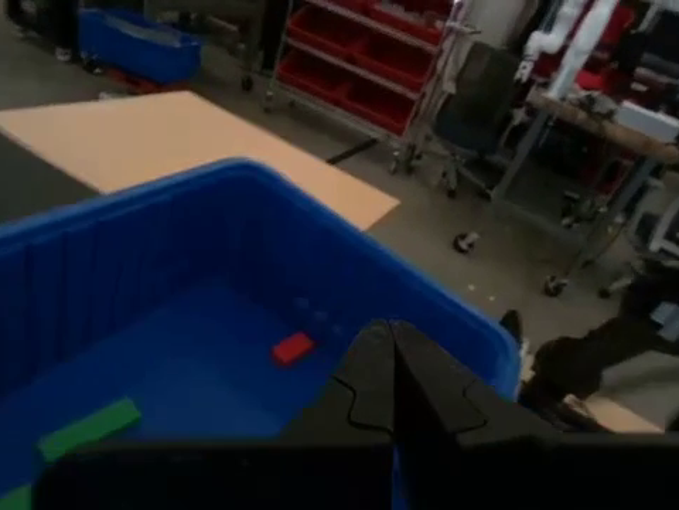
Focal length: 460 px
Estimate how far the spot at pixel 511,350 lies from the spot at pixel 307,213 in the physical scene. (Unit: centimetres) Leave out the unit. 29.5
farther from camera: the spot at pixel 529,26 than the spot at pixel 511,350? Yes.
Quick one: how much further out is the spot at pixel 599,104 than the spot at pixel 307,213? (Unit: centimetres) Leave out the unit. 165.3
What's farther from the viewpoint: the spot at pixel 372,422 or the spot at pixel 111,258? spot at pixel 111,258
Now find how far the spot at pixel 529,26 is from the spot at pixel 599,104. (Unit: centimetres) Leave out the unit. 158.8
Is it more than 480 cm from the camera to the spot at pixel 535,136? No.
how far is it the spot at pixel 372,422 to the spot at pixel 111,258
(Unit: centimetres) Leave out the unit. 48.4
